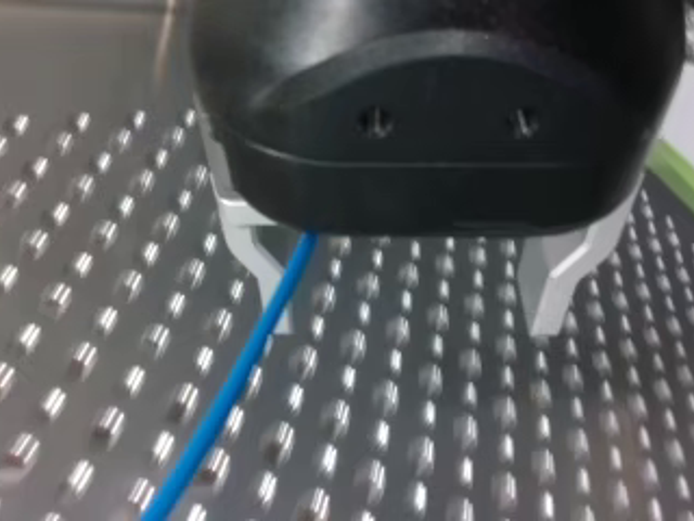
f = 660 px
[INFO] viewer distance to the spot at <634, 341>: 27 centimetres
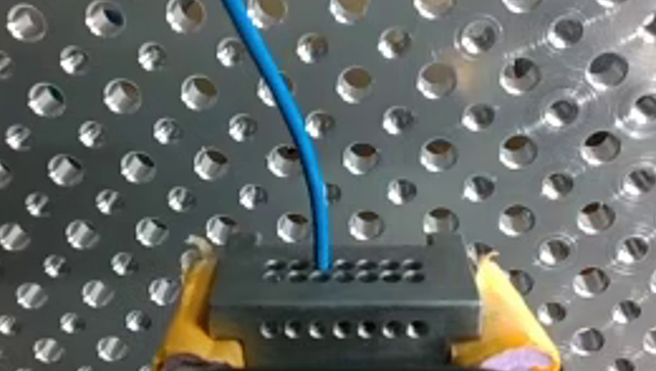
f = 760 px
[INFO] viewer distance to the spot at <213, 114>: 20 centimetres
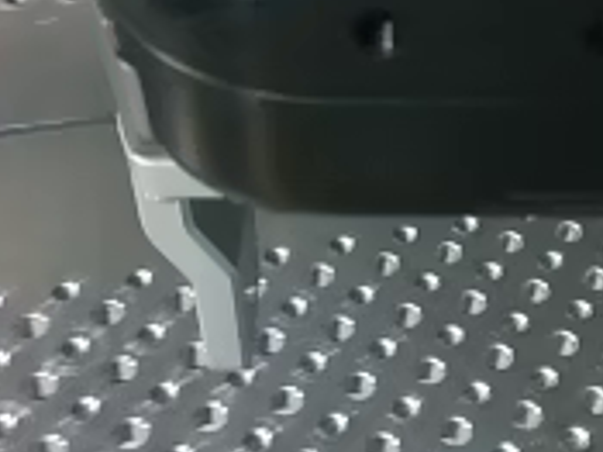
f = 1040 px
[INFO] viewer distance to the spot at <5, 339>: 28 centimetres
